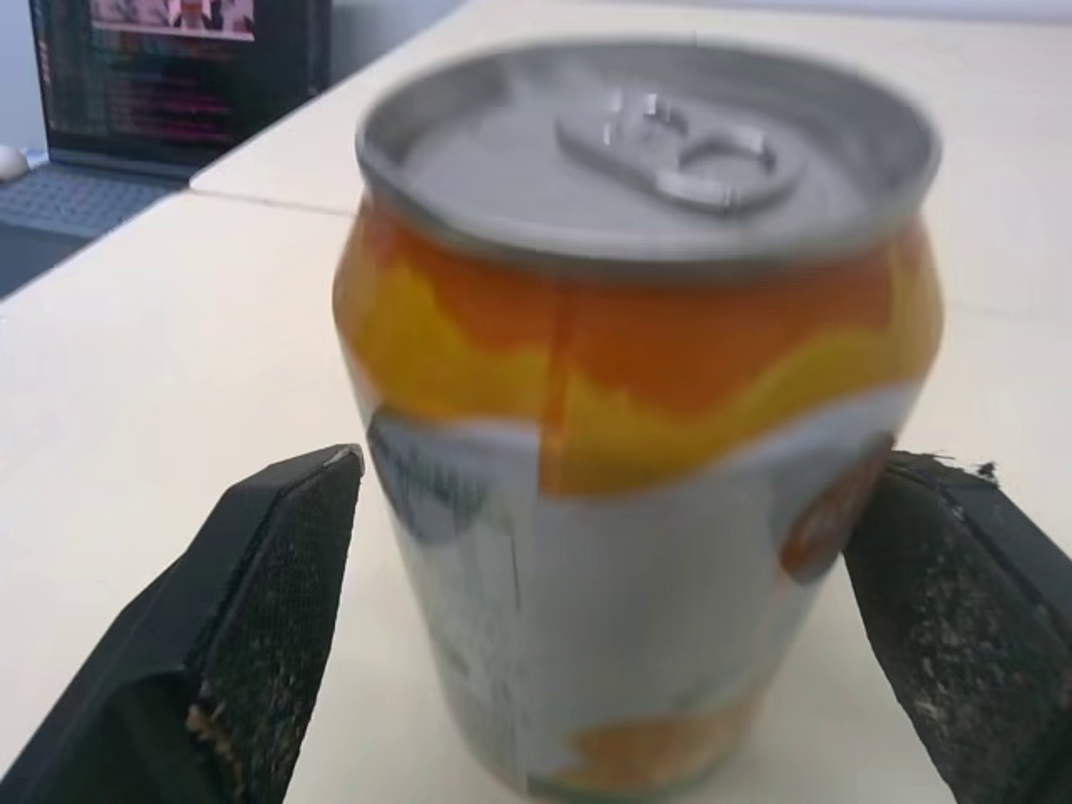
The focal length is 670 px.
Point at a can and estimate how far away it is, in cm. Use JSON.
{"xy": [630, 456], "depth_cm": 5.8}
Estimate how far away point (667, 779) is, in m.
0.10
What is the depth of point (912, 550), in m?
0.08
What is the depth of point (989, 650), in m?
0.07
